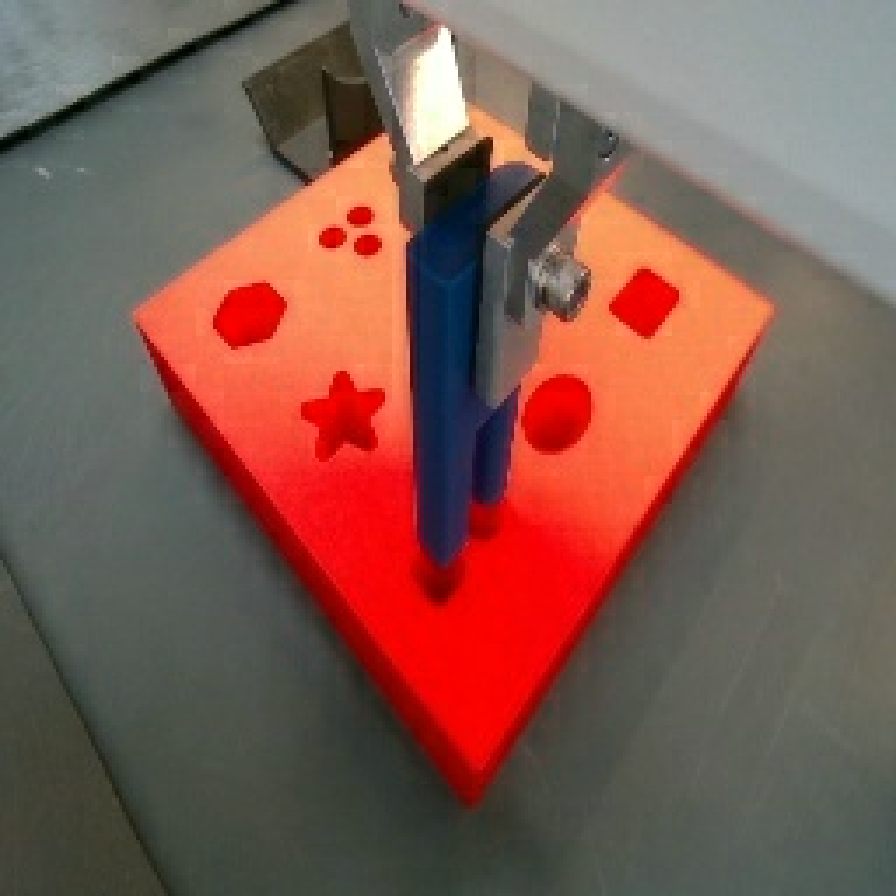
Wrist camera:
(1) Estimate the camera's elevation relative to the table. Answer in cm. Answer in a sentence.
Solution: It's 23.6 cm up.
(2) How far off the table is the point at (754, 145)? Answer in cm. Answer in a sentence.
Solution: Its height is 20.4 cm.
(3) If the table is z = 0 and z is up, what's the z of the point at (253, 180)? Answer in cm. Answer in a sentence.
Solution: It's 0.0 cm up.
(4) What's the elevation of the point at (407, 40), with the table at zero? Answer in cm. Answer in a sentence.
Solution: Its height is 18.6 cm.
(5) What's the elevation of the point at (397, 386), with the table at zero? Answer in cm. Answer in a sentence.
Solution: Its height is 5.0 cm.
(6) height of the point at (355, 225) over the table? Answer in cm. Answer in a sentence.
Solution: Its height is 4.9 cm.
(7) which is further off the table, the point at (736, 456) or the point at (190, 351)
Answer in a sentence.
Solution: The point at (190, 351) is higher.
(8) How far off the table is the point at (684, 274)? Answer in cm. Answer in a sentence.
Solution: Its height is 5.0 cm.
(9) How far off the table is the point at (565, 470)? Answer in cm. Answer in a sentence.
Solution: It's 4.9 cm up.
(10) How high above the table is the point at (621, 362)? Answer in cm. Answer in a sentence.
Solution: Its height is 5.0 cm.
